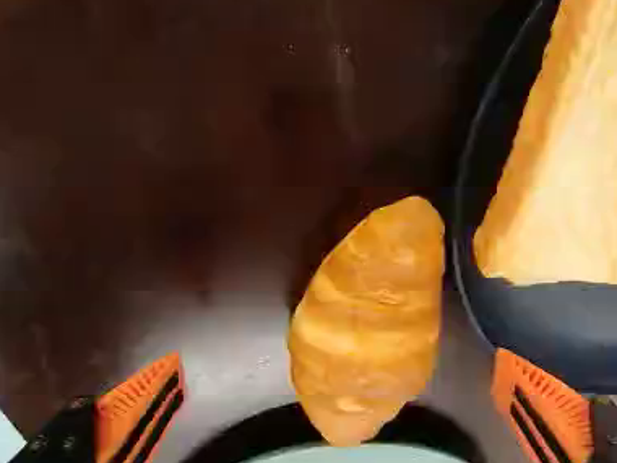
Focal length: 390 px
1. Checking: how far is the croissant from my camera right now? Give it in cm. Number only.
15.8
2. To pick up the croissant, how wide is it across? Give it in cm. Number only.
6.5
